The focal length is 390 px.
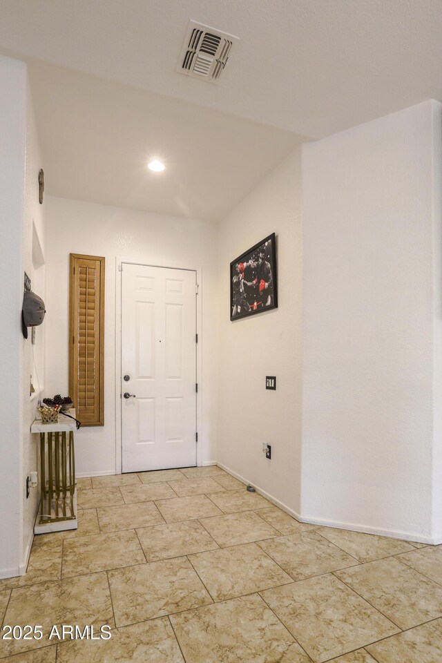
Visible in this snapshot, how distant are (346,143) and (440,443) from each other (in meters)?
2.12

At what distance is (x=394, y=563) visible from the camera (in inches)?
87.7

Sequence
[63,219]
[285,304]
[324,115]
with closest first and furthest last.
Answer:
[324,115] → [285,304] → [63,219]

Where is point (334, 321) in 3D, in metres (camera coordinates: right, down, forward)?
(0.81, -0.07, 2.80)

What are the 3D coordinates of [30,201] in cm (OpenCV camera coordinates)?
(-120, -82, 249)

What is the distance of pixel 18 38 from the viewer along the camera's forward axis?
79.0 inches

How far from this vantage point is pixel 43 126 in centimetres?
273

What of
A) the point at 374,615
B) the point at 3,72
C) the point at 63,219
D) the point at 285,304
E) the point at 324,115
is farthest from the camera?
the point at 63,219

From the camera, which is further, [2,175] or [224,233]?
[224,233]

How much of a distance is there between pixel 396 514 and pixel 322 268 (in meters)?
1.71

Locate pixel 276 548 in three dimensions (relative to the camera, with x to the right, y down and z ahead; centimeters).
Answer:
(34, 133, 243)

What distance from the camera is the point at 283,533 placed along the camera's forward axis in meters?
2.63

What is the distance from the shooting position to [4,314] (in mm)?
2113

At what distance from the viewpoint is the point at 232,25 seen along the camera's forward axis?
1.96 meters

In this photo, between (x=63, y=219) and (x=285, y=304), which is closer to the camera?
(x=285, y=304)

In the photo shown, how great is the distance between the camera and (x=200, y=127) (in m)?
2.74

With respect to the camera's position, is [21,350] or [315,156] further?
[315,156]

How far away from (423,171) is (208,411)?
10.1ft

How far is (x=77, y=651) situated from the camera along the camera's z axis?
157cm

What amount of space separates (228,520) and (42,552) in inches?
48.6

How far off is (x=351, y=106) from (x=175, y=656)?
308 centimetres

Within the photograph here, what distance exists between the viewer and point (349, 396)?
8.96 feet

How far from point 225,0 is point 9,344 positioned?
199 cm
